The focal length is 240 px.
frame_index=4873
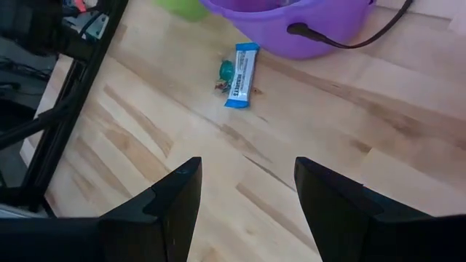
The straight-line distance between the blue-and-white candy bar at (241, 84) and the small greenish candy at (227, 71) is 3.6 centimetres.
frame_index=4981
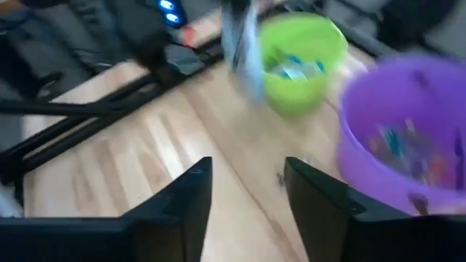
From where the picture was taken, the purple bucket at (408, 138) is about 34.8 centimetres away.
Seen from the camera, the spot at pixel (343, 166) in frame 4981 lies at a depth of 32.8 centimetres.
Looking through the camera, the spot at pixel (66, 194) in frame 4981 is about 44.6 centimetres away.
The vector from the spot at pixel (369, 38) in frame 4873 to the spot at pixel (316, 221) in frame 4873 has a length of 25.2 centimetres.
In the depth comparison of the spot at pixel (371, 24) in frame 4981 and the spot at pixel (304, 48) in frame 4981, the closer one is the spot at pixel (304, 48) in frame 4981.
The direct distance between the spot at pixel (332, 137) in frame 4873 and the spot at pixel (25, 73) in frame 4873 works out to 169.1 centimetres.
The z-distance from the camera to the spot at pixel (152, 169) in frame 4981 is 43.7 centimetres.
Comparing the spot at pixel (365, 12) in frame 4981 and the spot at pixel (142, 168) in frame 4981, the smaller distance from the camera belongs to the spot at pixel (142, 168) in frame 4981.
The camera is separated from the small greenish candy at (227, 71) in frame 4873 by 34.0 centimetres.
